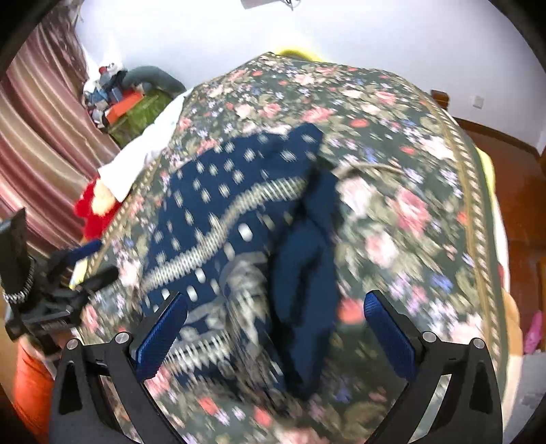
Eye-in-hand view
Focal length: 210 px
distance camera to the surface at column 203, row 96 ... 537 mm.
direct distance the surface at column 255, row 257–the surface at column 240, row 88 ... 511 mm.
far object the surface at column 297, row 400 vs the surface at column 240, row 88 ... The surface at column 240, row 88.
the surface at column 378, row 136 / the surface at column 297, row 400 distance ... 346 mm.
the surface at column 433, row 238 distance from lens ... 192 mm.
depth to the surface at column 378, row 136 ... 265 mm.
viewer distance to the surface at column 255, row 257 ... 159 mm.
